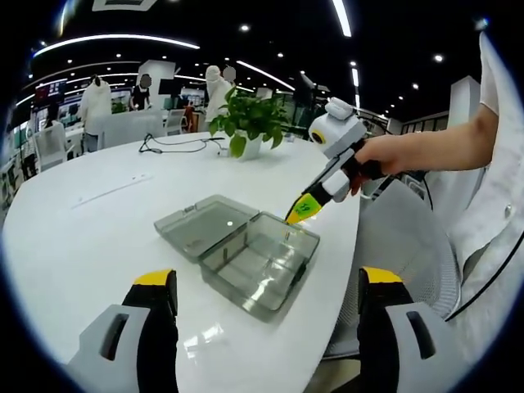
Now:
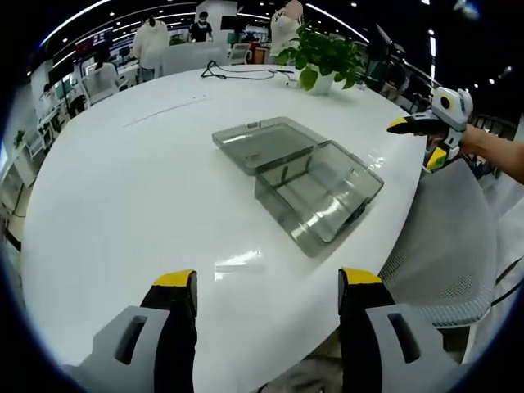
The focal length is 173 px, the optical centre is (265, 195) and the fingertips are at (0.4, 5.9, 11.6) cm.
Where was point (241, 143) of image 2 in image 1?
[182, 229]
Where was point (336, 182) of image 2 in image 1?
[276, 248]
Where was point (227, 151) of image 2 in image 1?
[169, 239]
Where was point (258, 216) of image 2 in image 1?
[210, 296]
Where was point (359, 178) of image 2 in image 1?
[296, 237]
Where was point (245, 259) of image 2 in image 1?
[209, 336]
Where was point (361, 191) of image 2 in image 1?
[300, 250]
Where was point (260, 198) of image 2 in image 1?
[208, 281]
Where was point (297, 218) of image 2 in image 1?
[242, 295]
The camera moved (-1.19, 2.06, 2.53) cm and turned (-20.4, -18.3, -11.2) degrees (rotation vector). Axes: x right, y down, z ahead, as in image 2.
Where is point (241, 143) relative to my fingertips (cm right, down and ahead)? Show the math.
Match in image 1: (182, 229)
Lens distortion: too large to triangulate
Estimated depth ≈ 25.6 cm
Right of the camera ≈ -3.7 cm
Down from the camera ≈ -8.0 cm
Offset = (right, down, depth) − fingertips = (-3.7, -8.0, 25.6) − (0.4, 5.9, 11.6) = (-4.1, -13.9, 14.0) cm
Between the fingers? no
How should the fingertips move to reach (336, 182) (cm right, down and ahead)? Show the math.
Match in image 1: (276, 248)
Lens distortion: too large to triangulate
Estimated depth ≈ 26.5 cm
Right of the camera ≈ 11.6 cm
Down from the camera ≈ -2.2 cm
Offset = (right, down, depth) − fingertips = (11.6, -2.2, 26.5) − (0.4, 5.9, 11.6) = (11.2, -8.1, 14.9) cm
Between the fingers? no
